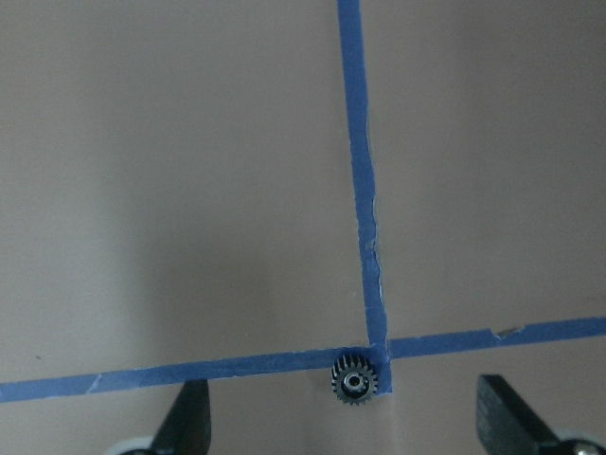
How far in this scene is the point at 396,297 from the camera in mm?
209

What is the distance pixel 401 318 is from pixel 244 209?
0.296ft

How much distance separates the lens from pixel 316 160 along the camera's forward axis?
0.201 meters

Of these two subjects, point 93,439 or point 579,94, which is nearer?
point 579,94

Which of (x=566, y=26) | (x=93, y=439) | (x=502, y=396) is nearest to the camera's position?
(x=502, y=396)

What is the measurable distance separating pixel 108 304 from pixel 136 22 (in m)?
0.130

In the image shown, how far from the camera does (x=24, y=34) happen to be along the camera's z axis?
19.4 cm

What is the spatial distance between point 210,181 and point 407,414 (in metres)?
0.148

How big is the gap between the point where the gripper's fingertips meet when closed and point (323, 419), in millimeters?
68

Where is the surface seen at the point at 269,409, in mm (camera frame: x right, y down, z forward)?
(-18, 89, 216)

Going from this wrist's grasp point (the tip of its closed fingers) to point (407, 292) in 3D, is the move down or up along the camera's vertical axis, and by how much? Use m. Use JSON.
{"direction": "up", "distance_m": 0.027}

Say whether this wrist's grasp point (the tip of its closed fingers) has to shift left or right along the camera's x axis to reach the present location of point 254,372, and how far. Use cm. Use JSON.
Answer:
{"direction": "left", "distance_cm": 3.7}

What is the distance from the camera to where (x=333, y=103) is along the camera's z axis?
19.7cm

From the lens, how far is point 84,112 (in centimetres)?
19.8

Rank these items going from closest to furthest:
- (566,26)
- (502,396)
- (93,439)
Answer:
(502,396), (566,26), (93,439)

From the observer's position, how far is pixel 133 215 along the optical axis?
0.669 ft

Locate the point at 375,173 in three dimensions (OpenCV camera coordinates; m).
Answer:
(0.032, -0.025, 0.201)

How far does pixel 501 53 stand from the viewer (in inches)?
7.67

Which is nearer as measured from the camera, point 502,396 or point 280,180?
point 502,396

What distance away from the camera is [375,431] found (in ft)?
0.716

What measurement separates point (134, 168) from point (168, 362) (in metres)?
0.094

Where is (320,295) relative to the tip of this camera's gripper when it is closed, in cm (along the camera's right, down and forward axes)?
(-0.5, -2.6, 4.8)

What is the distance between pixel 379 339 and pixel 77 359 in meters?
0.147

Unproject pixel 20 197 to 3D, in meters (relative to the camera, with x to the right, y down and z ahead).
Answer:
(-0.132, -0.015, 0.203)

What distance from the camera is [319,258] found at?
206mm

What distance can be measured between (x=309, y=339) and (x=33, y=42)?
184 mm

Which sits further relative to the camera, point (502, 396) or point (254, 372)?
point (254, 372)
